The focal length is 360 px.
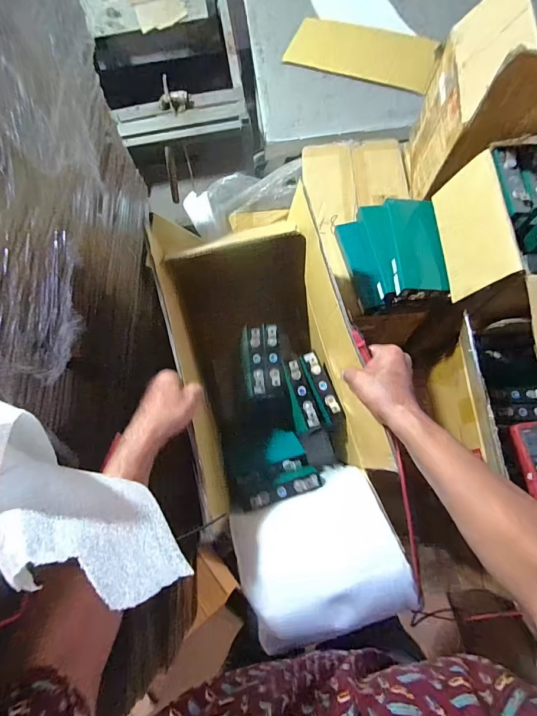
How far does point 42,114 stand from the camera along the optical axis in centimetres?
48.6

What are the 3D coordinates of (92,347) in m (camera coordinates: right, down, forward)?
(-0.305, -0.018, 0.624)

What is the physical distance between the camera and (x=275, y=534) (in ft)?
1.787

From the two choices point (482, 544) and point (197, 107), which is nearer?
point (482, 544)

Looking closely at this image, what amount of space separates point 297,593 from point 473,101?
0.830 metres

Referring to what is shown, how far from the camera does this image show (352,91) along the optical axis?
1.103 m

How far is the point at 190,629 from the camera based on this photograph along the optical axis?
1127 mm

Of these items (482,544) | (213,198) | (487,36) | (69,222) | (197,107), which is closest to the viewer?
(482,544)

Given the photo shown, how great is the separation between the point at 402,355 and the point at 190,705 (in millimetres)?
418

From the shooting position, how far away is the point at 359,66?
1.121 meters

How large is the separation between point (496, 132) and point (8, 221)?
0.758m

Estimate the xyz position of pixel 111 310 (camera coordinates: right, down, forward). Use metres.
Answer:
(-0.304, -0.092, 0.699)

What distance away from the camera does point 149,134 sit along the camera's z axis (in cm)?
97.9

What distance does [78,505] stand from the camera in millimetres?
206

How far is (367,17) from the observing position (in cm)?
115.1

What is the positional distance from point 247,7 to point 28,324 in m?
1.484

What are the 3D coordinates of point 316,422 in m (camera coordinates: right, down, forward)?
(0.083, 0.111, 0.620)

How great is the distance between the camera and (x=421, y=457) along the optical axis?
16.92 inches

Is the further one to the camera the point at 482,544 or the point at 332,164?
the point at 332,164

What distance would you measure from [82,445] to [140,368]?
23.3cm

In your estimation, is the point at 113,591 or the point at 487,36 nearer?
the point at 113,591

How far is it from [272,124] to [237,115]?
0.128 metres

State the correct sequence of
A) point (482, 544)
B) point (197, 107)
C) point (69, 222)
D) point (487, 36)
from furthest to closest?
point (197, 107) > point (487, 36) > point (69, 222) > point (482, 544)
